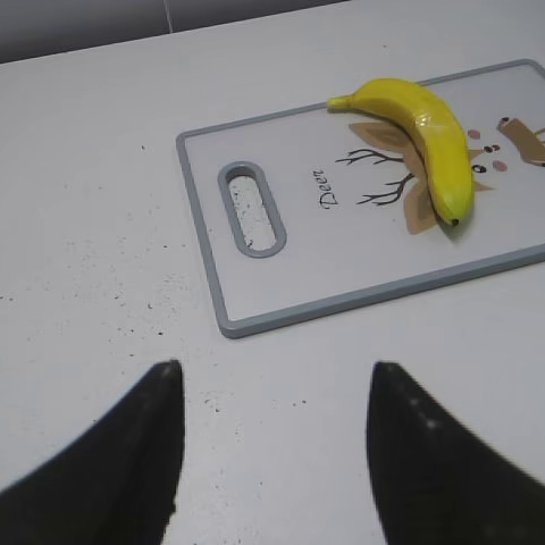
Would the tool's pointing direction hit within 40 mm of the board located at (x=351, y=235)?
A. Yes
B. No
B
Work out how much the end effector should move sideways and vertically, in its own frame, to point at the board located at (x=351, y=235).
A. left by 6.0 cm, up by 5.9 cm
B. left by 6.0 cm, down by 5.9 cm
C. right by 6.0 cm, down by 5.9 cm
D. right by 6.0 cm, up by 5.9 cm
C
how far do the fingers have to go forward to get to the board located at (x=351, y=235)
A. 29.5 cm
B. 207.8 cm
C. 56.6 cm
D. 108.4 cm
A
